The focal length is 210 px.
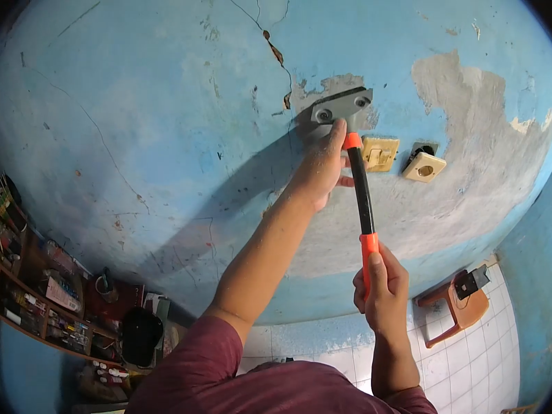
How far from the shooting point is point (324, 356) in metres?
1.20

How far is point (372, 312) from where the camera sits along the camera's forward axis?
8.88 inches

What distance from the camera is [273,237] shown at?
29.2 cm

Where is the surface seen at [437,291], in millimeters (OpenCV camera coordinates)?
(1443, 736, 1373)

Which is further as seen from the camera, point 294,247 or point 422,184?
point 422,184

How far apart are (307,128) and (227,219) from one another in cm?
26.9

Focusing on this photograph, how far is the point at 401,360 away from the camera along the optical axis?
0.723 ft

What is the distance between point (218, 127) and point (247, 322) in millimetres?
323

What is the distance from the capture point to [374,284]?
23.8 cm

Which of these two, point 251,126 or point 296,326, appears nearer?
point 251,126

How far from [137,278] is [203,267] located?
0.35 meters

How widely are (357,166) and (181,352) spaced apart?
341 millimetres

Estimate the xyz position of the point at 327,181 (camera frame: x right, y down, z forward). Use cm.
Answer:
(6.4, -3.2, 25.9)

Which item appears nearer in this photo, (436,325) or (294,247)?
(294,247)

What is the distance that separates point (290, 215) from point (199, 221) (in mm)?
276

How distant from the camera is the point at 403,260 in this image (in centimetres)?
73.1

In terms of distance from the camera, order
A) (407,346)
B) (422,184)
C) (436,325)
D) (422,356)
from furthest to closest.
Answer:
(436,325) > (422,356) > (422,184) > (407,346)

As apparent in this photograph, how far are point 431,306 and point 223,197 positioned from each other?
1967 millimetres

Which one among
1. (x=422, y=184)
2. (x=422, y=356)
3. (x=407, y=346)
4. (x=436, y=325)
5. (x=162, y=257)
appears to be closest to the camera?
(x=407, y=346)

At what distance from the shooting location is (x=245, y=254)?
12.26 inches

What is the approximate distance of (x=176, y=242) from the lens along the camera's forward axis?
0.53 metres

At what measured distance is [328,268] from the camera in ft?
2.25

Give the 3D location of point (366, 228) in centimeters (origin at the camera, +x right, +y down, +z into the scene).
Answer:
(12.2, 2.8, 26.8)
